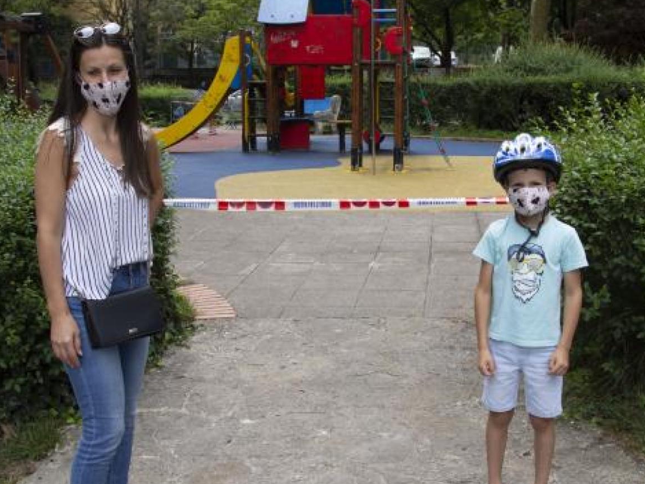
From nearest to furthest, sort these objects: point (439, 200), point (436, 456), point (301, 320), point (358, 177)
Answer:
point (436, 456) → point (301, 320) → point (439, 200) → point (358, 177)

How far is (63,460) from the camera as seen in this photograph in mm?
4195

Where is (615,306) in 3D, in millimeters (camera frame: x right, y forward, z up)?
(1430, 4427, -314)

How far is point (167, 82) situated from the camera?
2034 inches

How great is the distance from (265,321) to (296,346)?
2.02 ft

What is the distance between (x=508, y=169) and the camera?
3225mm

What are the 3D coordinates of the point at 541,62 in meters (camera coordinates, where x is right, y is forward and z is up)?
(5.34, 22.11, 4.37)

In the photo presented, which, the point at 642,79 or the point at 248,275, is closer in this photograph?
the point at 248,275

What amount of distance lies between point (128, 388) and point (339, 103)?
1726cm

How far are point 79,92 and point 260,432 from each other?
1983 mm

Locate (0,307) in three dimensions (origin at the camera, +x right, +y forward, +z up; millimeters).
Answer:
(-1492, 4351, -303)

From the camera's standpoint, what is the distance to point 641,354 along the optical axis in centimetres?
440

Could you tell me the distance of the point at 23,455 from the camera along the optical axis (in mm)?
4243

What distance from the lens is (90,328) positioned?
2923 millimetres

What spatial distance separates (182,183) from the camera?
14469 mm

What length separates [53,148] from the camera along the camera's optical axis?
2909mm

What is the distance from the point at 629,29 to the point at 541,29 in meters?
2.58

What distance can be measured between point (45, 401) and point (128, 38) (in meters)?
1.94

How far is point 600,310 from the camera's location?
14.5 feet

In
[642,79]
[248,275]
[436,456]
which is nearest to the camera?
[436,456]

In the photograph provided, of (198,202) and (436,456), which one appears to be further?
(198,202)

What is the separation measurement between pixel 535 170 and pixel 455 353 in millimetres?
2363

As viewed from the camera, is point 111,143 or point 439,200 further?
point 439,200
